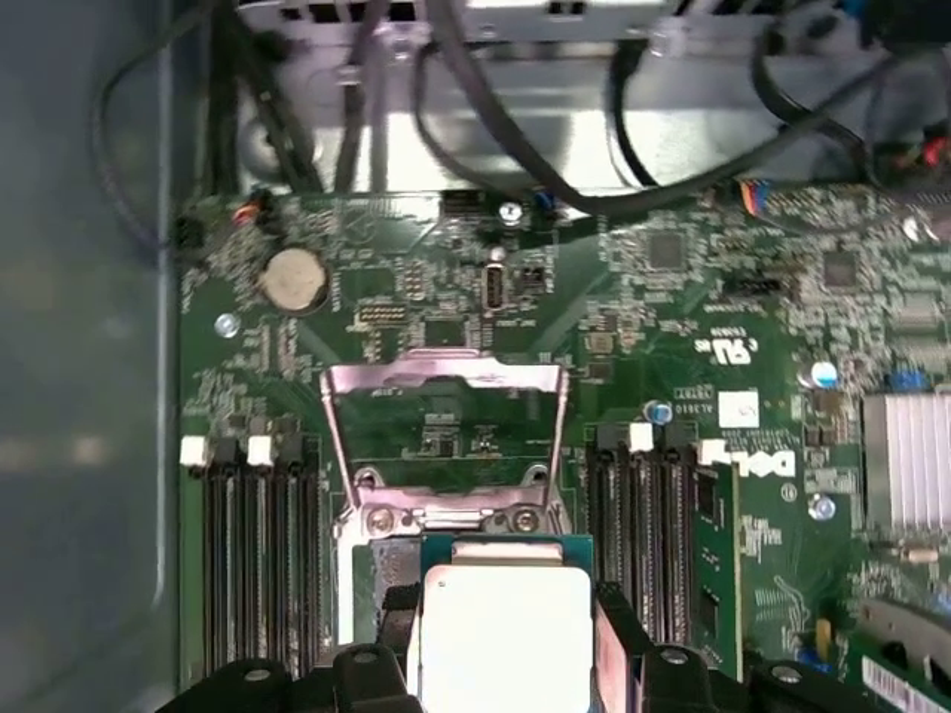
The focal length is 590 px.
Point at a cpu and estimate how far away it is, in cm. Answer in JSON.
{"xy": [505, 632], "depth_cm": 14.6}
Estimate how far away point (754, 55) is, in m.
0.189
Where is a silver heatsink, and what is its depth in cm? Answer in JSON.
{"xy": [908, 461], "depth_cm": 18.3}
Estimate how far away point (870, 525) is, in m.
0.191
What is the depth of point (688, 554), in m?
0.187
